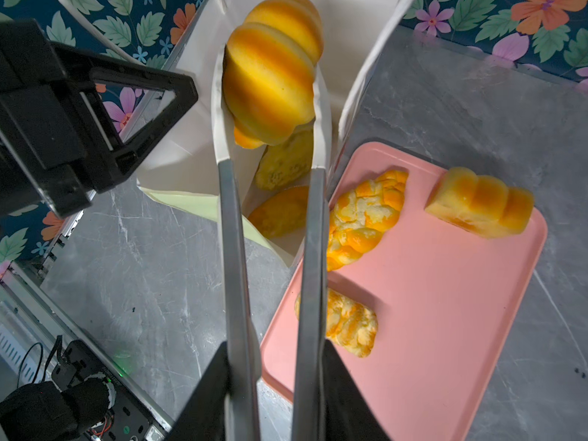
What forward advance puts the fingertips level with the square loaf @ (481, 206)?
A) 9 centimeters
B) 2 centimeters
C) 4 centimeters
D) 20 centimeters
D
What lateral offset separates the square loaf @ (481, 206) from the gripper's fingertips?
A) left 25 centimeters
B) right 25 centimeters
B
From the fingertips, how far forward (along the gripper axis) is the croissant @ (271, 70)?
A) 15 centimeters
B) 7 centimeters
C) 3 centimeters
D) 1 centimeter
B
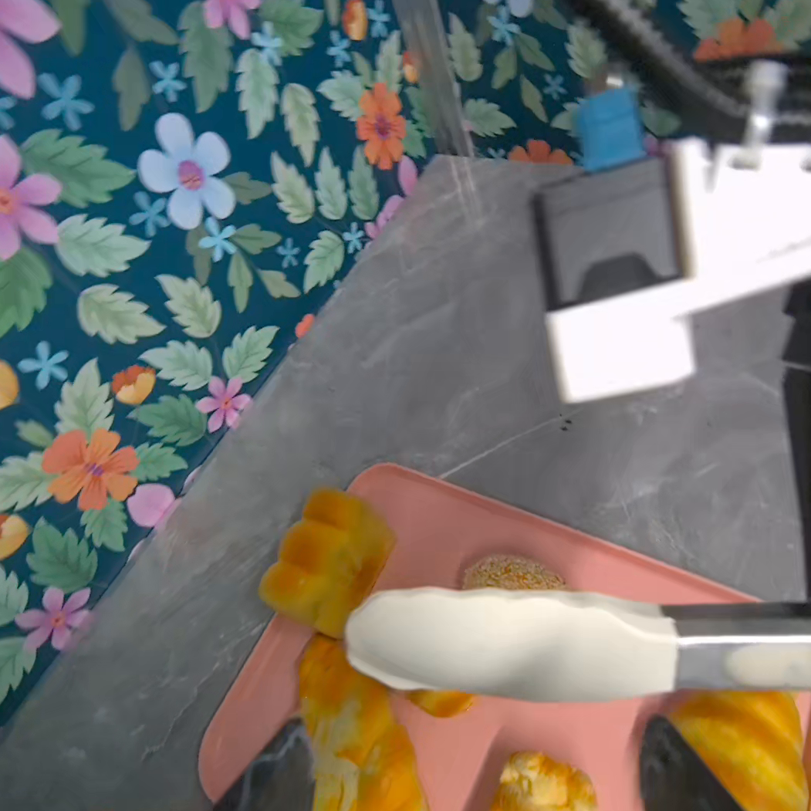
What forward advance puts the fingertips level with the braided loaf @ (365, 777)?
A) 23 centimeters
B) 15 centimeters
C) 36 centimeters
B
What lateral offset separates the braided loaf @ (365, 777) from the gripper's fingertips?
A) right 7 centimeters
B) left 7 centimeters
B
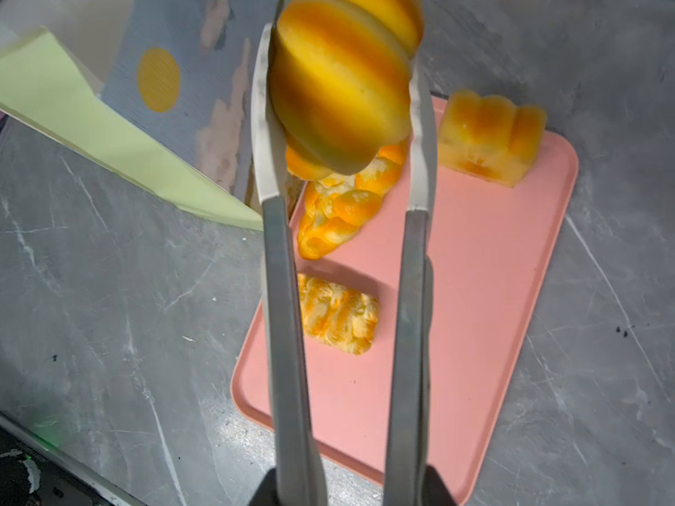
What forward advance puts the fingertips level with the square loaf @ (489, 136)?
A) 42 centimeters
B) 29 centimeters
B
What lateral offset separates the square loaf @ (489, 136) from the gripper's fingertips?
A) right 13 centimeters
B) left 13 centimeters
A
